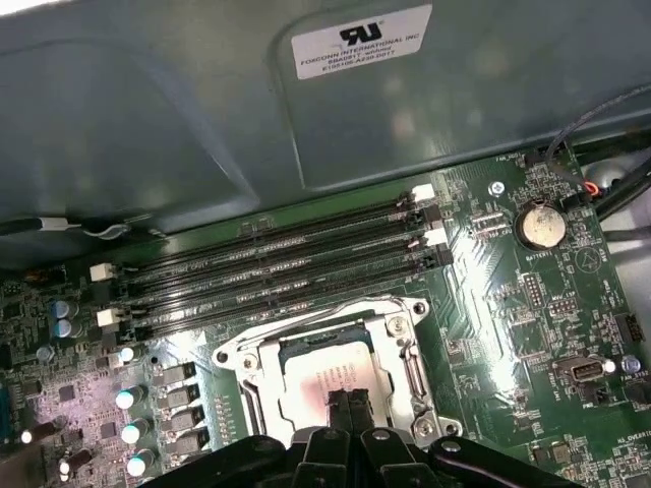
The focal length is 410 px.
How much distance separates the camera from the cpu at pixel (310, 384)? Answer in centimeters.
about 18 centimeters
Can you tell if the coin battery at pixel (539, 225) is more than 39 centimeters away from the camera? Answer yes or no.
no
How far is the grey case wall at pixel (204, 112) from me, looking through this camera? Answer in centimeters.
about 10 centimeters
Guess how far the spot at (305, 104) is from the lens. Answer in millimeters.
about 110 millimeters
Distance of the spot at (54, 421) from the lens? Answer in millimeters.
about 184 millimeters
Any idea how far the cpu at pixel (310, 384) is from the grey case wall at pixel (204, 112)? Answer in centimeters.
about 12 centimeters
